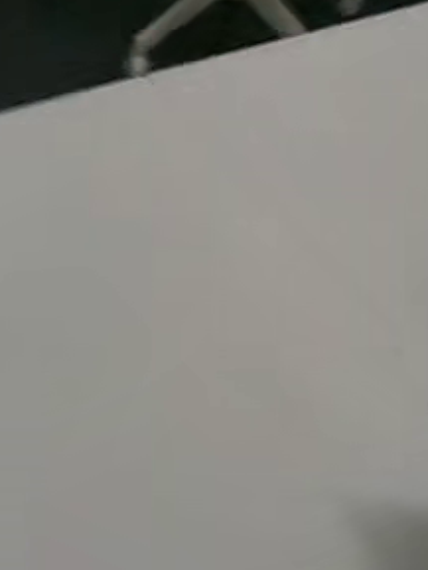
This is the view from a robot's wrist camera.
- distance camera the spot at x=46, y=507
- 325 millimeters
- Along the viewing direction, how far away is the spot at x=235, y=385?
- 370 millimeters
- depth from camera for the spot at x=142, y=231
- 419 millimeters
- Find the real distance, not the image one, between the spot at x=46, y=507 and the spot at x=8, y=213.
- 163 millimeters
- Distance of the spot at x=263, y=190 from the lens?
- 449 millimeters
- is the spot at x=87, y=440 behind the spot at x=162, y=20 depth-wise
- No
